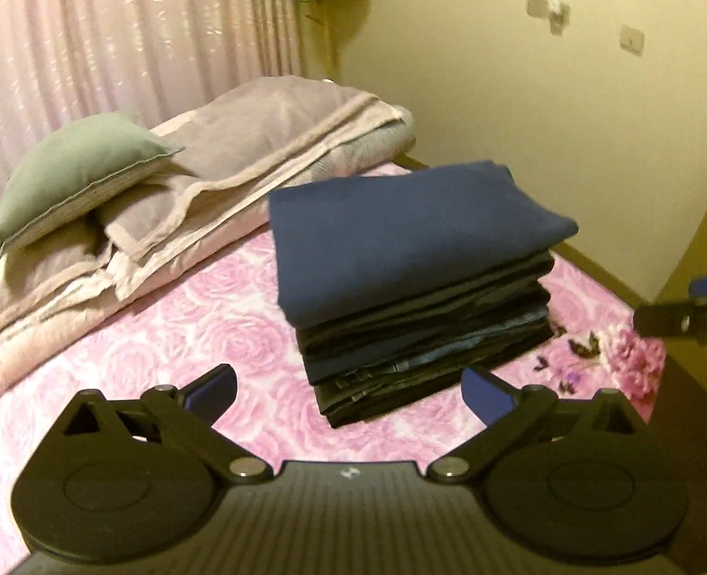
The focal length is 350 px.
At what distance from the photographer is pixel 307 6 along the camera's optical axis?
4.877 ft

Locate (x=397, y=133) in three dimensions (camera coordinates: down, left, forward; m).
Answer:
(-0.401, -0.115, 0.853)

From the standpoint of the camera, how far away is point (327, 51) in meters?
1.747

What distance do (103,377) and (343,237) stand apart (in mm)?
459

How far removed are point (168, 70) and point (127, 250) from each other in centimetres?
134.6

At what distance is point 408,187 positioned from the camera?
416 millimetres

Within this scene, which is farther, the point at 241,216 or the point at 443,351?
the point at 241,216

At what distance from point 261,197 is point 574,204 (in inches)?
51.94

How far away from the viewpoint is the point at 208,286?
600mm

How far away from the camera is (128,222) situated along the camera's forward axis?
0.543m

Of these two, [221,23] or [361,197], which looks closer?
[361,197]

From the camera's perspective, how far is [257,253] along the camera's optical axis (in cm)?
65.4

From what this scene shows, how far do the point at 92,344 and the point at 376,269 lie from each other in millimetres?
540

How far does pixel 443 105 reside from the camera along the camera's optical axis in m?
1.529

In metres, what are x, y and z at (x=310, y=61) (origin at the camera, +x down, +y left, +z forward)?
(-1.364, 0.257, 1.796)

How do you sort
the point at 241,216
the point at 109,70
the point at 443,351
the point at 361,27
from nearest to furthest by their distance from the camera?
the point at 443,351 < the point at 241,216 < the point at 109,70 < the point at 361,27

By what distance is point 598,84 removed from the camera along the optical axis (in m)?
0.901

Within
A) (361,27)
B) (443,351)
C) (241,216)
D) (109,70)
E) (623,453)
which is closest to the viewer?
(623,453)

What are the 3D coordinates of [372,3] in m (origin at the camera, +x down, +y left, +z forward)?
(-1.492, -0.105, 1.397)

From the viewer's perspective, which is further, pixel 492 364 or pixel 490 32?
pixel 490 32

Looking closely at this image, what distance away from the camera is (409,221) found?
366 mm

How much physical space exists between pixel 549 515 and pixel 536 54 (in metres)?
1.543

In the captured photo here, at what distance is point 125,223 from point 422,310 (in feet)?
1.781
